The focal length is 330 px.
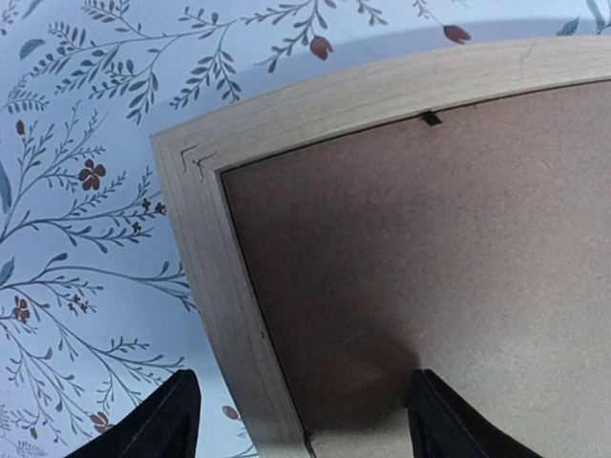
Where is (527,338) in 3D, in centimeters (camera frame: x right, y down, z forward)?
(7.9, 4.0, 9.1)

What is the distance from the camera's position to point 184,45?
0.113 m

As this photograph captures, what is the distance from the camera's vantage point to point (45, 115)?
4.68 inches

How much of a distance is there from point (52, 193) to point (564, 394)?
0.791 ft

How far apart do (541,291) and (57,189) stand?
201 millimetres

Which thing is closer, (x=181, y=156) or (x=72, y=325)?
(x=181, y=156)

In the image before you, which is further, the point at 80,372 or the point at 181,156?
the point at 80,372

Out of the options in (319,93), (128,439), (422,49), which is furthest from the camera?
(422,49)

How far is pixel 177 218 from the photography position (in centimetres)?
9.2

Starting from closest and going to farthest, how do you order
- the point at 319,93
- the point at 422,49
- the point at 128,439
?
1. the point at 128,439
2. the point at 319,93
3. the point at 422,49

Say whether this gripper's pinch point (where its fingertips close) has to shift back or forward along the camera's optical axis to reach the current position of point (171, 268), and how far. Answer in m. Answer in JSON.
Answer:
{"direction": "forward", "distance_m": 0.024}

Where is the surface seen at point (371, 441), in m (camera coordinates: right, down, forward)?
(0.025, 0.077, 0.096)

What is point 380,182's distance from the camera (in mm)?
92

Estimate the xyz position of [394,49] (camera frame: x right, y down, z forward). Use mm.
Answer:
(35, -67, 109)

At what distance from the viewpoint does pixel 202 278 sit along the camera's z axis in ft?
0.303

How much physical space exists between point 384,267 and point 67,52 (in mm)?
174

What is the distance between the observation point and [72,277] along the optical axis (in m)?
0.121

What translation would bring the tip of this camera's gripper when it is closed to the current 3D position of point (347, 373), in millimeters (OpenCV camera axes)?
(14, -4, 2)

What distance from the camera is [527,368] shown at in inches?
3.61

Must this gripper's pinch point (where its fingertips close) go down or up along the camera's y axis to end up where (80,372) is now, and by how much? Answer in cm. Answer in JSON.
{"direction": "down", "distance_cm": 2.2}

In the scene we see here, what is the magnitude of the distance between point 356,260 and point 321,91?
1.98 inches

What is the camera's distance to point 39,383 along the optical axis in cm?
12.7

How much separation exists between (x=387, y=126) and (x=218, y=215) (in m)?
0.056

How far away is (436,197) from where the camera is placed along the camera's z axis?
9.2 centimetres

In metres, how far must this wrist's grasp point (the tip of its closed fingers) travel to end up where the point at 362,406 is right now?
0.022

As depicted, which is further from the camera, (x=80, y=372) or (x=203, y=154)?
(x=80, y=372)

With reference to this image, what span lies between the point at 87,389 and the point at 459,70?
0.208 meters
